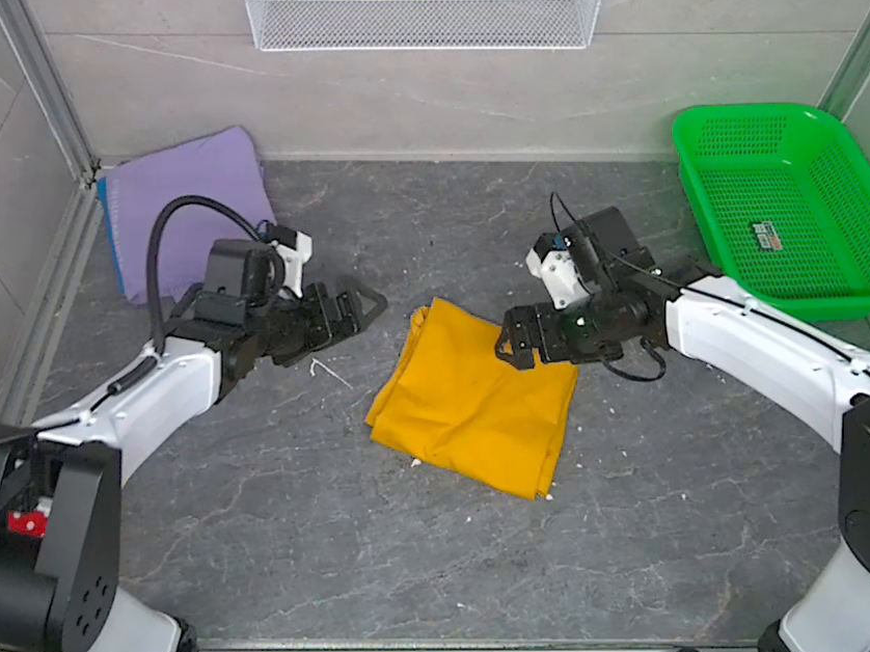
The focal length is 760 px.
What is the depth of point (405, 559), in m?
0.841
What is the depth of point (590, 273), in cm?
74.6
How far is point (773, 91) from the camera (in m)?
1.176
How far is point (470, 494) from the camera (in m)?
0.888
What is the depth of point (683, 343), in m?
0.637
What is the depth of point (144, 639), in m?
0.609
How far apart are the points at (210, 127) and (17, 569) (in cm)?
84.6
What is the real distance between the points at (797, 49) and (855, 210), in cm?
24.9
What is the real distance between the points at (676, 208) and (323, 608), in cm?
76.1
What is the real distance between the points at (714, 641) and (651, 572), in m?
0.086
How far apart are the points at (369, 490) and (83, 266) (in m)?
0.543
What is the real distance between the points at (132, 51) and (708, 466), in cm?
95.6
